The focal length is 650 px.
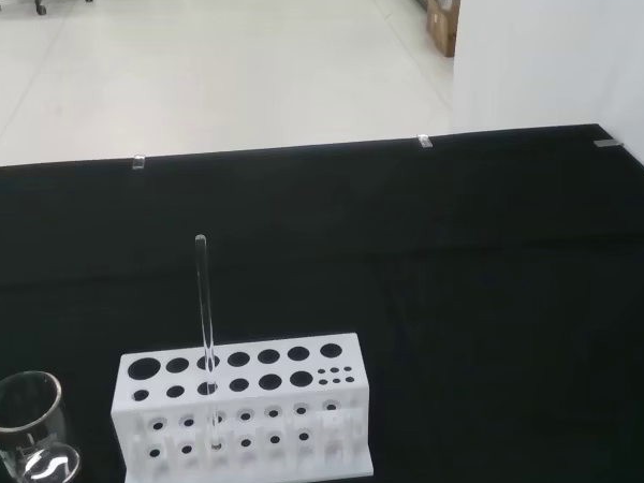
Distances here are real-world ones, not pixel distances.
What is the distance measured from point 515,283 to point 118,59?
3050 mm

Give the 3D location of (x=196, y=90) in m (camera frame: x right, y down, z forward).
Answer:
(-0.588, -0.711, 3.097)

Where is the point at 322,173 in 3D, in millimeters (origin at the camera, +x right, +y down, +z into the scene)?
(1, -113, 1087)

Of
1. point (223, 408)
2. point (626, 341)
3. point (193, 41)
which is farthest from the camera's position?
point (193, 41)

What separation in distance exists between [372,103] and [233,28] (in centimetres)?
125.9

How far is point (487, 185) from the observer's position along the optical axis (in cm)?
105.3

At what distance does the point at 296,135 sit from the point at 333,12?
5.347 feet

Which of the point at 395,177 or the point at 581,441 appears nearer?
the point at 581,441

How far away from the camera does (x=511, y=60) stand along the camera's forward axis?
1.59 meters

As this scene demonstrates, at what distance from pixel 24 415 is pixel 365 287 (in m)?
0.42

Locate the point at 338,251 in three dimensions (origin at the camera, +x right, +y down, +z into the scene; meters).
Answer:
(0.023, 0.014, 0.906)

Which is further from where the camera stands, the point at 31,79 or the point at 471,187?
the point at 31,79

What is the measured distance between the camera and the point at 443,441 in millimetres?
650

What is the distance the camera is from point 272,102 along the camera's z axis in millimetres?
2993

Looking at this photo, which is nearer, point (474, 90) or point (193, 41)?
point (474, 90)

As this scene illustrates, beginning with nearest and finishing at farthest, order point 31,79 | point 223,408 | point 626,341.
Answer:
point 223,408
point 626,341
point 31,79

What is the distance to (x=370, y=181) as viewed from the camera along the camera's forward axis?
1.06 metres

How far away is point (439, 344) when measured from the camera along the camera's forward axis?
760 millimetres

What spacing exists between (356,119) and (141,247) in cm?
204.4

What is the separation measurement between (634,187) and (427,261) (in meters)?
0.40

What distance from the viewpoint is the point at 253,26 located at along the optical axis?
12.583 feet

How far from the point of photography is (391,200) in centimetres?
101.8

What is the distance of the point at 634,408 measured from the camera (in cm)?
68.3
